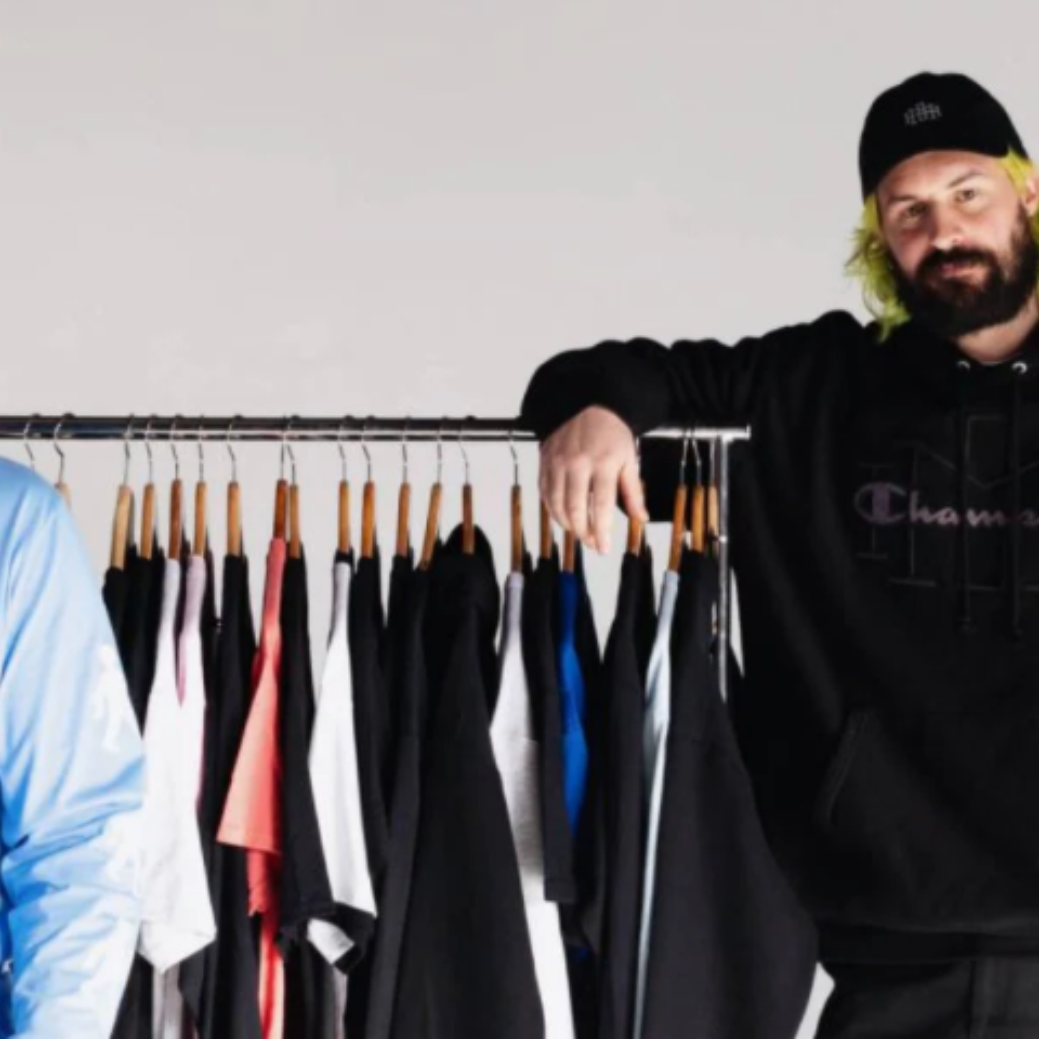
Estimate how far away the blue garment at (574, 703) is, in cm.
257.0
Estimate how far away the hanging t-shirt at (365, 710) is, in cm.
256.4
